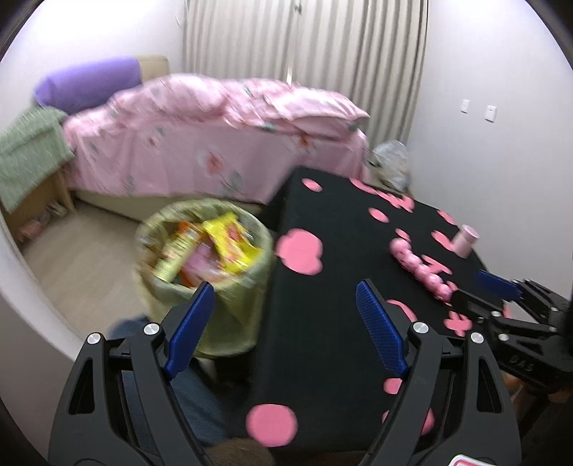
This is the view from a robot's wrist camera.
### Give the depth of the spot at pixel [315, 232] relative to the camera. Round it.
Roughly 37 cm from the viewpoint.

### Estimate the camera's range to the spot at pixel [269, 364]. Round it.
It's 18 cm away.

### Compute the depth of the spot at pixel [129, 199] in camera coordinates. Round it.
It's roughly 94 cm from the lens.

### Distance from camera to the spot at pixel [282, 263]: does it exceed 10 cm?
Yes

